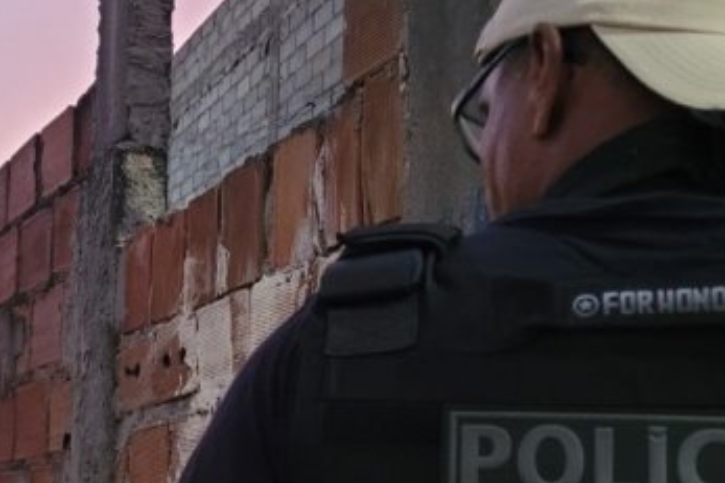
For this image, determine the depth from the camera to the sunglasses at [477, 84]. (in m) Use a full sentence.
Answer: The camera sees the sunglasses at [477, 84] at a depth of 1.178 metres.
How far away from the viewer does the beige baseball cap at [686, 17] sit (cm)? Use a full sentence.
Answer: Along the camera's viewing axis, the beige baseball cap at [686, 17] is 108.5 centimetres out.
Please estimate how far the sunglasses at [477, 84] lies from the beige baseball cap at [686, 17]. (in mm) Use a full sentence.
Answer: The segment joining the sunglasses at [477, 84] and the beige baseball cap at [686, 17] has a length of 151 millimetres.
